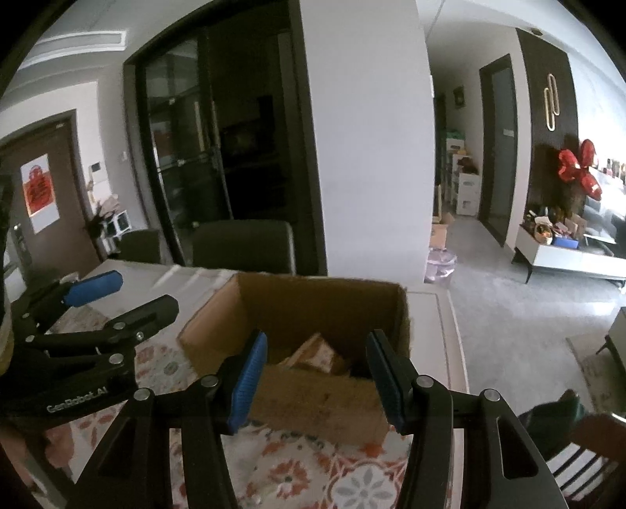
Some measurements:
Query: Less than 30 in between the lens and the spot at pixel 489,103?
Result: No.
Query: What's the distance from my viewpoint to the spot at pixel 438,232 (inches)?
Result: 61.2 in, roughly.
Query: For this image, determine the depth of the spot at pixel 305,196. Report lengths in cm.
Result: 138.1 cm or so.
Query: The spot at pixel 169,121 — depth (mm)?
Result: Its depth is about 1293 mm.
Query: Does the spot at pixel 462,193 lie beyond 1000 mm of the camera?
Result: Yes.
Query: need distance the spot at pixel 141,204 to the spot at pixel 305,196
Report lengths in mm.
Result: It comes to 1444 mm.
